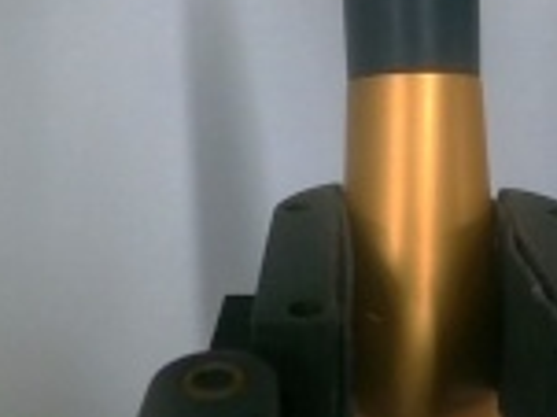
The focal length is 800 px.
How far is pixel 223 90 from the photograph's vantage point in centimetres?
21.4

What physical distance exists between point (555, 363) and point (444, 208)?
0.063 feet

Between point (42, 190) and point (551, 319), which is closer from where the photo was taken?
point (551, 319)

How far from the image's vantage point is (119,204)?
202mm

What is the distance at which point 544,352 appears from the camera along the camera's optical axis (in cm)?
7.1

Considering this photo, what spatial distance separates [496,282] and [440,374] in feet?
0.037

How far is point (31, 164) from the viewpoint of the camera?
206 millimetres

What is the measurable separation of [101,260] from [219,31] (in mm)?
71

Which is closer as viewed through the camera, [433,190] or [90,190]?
[433,190]

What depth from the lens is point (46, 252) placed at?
19.7 cm

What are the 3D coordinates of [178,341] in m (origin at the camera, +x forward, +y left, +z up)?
(0.189, 0.023, -0.031)

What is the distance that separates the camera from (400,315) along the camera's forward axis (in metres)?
0.081

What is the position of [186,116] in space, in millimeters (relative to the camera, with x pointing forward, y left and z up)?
(212, 23, 24)

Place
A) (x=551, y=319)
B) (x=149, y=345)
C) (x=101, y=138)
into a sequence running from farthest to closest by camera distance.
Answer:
(x=101, y=138), (x=149, y=345), (x=551, y=319)

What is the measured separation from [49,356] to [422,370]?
127 millimetres

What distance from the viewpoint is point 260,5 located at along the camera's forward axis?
0.224 metres

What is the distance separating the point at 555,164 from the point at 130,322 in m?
0.114

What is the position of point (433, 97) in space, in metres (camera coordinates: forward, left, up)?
(0.079, -0.016, 0.011)

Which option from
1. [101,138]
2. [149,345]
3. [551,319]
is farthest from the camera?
[101,138]

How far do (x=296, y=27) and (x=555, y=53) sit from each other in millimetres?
72

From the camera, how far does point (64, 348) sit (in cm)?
18.8

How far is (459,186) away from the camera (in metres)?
0.080
